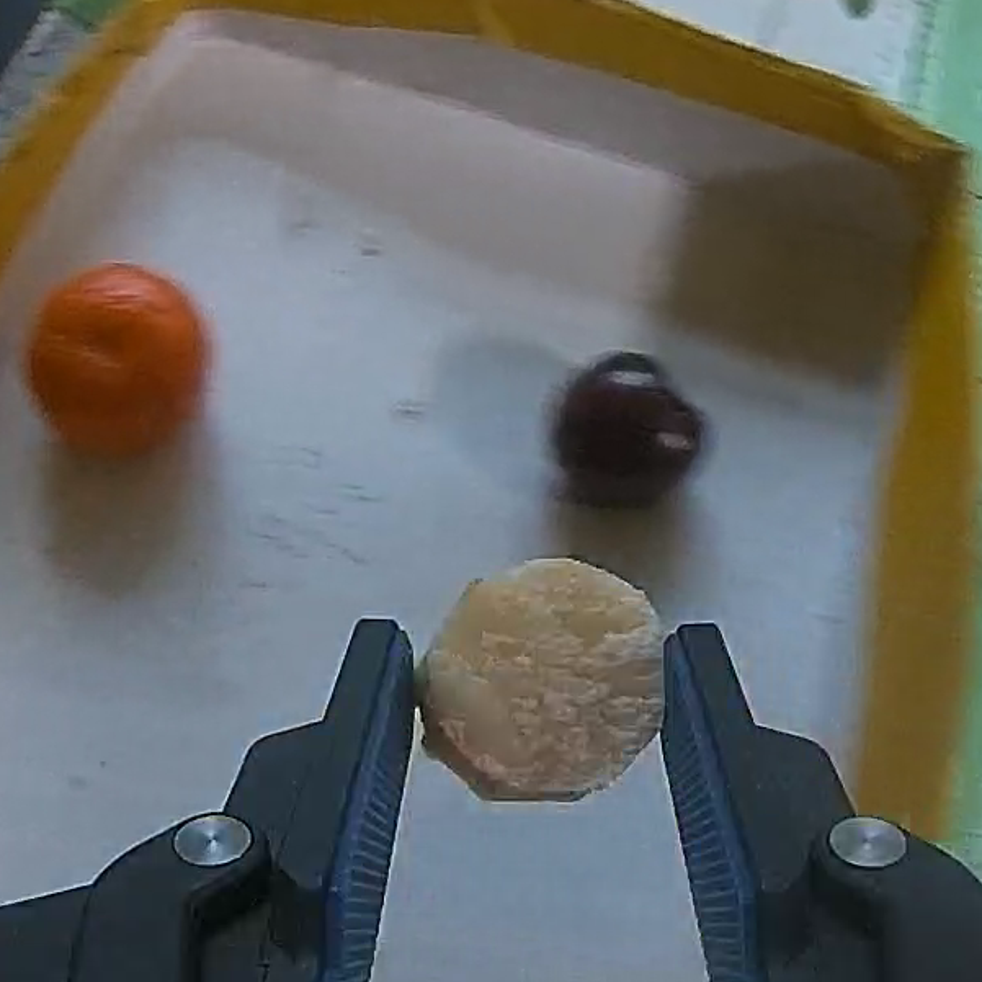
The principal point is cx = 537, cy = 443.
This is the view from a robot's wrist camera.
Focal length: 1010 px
Suppose the camera sits at the origin with axes x right, y down, z forward. Where, in cm, is the pale round fruit slice?
Answer: 0.1, 3.4, 11.6
how far is the dark plum from the camera along each axis (x right, y down, z forward)? give three numbers in cm.
Answer: 1.8, 0.2, 18.3
